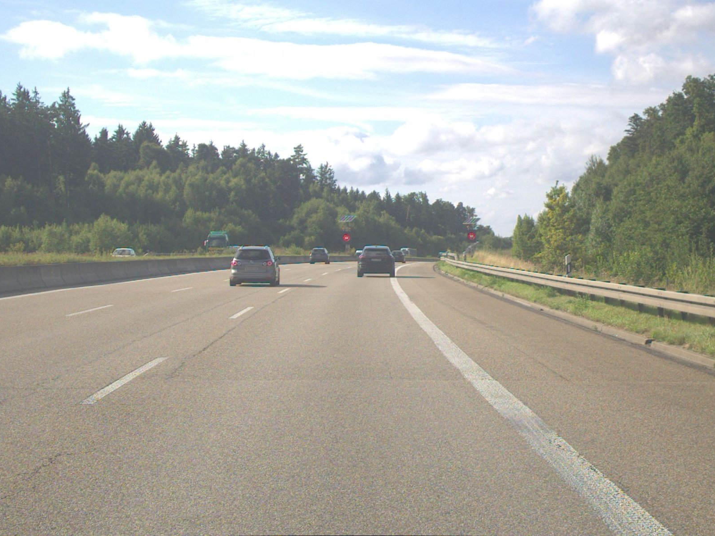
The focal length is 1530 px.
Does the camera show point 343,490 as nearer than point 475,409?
Yes

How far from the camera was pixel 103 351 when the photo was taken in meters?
21.6

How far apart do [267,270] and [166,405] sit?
4191 centimetres

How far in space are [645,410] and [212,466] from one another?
5.23 m

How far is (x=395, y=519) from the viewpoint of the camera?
8.56 m

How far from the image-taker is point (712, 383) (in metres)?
17.4

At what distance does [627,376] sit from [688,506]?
919 cm

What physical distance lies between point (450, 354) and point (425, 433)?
9.23 meters

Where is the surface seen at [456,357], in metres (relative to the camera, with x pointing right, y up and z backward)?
(1.34, -1.21, -20.88)

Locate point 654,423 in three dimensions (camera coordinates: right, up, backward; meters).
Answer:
(2.57, -1.33, -13.28)

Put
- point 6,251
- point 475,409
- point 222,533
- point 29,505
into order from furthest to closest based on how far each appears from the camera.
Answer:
point 6,251
point 475,409
point 29,505
point 222,533

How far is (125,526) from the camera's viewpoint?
8.21 meters

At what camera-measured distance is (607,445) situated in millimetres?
11829

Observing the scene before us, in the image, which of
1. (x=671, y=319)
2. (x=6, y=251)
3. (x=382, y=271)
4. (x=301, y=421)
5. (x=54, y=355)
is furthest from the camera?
(x=382, y=271)

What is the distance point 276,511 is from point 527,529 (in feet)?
4.82

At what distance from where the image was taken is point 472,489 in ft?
31.6

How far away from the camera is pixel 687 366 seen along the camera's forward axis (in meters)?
19.9

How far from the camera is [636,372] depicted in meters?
19.0

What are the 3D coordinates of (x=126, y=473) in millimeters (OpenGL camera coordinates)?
(-1528, -1346, -10105)

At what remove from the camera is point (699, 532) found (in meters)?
8.31

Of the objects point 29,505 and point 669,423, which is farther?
point 669,423

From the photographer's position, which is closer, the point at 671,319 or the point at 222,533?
the point at 222,533

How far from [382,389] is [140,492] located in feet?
22.7
